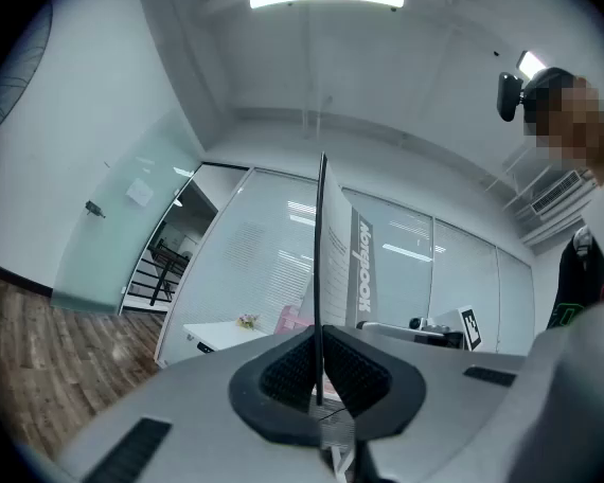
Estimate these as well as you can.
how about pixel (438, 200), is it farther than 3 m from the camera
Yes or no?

no

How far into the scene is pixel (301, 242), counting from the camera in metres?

about 1.40 m

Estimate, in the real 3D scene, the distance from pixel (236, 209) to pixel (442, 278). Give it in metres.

about 2.09 m

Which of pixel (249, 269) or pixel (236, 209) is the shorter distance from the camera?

pixel (249, 269)

